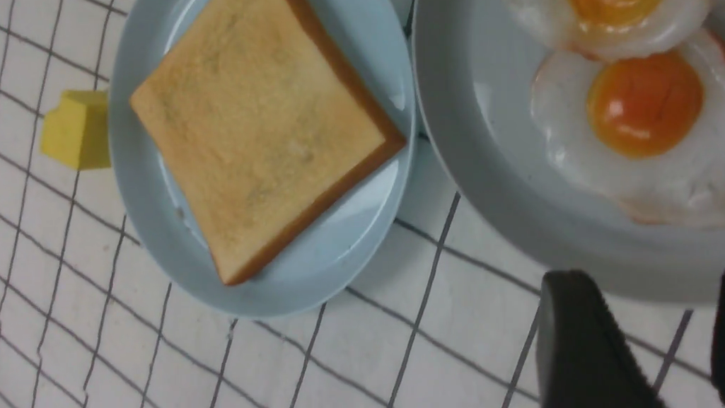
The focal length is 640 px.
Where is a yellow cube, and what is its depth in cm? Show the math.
Pixel: (76, 129)
Edge pixels: (75, 90), (75, 169)
Apparent size = 169 - 90 = 79 px
True size ≈ 4.3 cm
Depth = focal length * true size / apparent size = 640 * 4.3 / 79 = 34.8 cm
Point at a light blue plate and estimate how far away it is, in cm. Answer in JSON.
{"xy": [327, 254], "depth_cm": 30.6}
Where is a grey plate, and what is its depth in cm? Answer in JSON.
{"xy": [651, 261], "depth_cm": 22.8}
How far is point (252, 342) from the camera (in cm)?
33.4
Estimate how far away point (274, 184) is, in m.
0.300
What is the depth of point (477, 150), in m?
0.261
